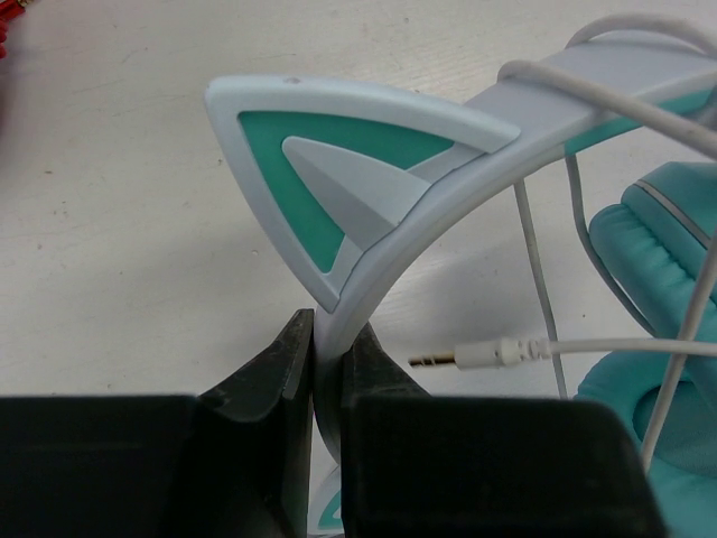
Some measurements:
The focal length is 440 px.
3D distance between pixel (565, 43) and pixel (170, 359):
306 mm
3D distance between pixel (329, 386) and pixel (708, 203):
99 mm
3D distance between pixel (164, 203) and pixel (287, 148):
200 mm
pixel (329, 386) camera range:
110 mm
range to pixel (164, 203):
254 mm
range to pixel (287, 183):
84 mm
